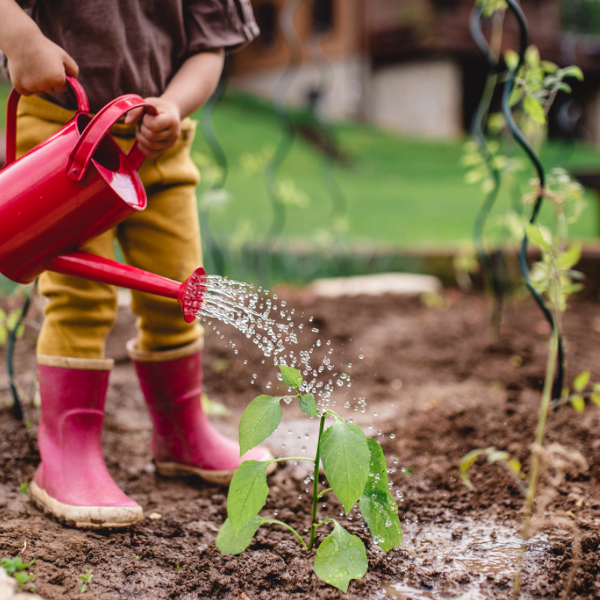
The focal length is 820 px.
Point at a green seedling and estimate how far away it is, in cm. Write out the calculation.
Location: (341, 475)
Edge pixels: (246, 409), (386, 550)
Size in the image = sqrt((386 - 246)^2 + (550 - 409)^2) = 199 px
Actual size: about 20.3 cm
Distance = focal length * actual size / size in the image = 820 * 20.3 / 199 = 83.6 cm
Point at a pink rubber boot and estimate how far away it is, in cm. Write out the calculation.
Location: (76, 448)
Edge pixels: (64, 358), (89, 527)
Size in the image = sqrt((89 - 64)^2 + (527 - 358)^2) = 171 px
Actual size: about 21.1 cm
Distance = focal length * actual size / size in the image = 820 * 21.1 / 171 = 101.2 cm
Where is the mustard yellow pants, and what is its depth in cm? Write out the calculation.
Location: (138, 244)
Edge pixels: (103, 357), (125, 125)
Size in the image = sqrt((125 - 103)^2 + (357 - 125)^2) = 233 px
Actual size: about 29.9 cm
Distance = focal length * actual size / size in the image = 820 * 29.9 / 233 = 105.2 cm
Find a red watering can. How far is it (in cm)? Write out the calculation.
Location: (67, 204)
Edge pixels: (4, 156), (201, 300)
Size in the image = sqrt((201 - 4)^2 + (300 - 156)^2) = 244 px
Actual size: about 26.7 cm
Distance = focal length * actual size / size in the image = 820 * 26.7 / 244 = 89.7 cm
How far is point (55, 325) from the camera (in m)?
1.020
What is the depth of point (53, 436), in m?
1.017
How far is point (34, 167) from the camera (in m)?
0.898
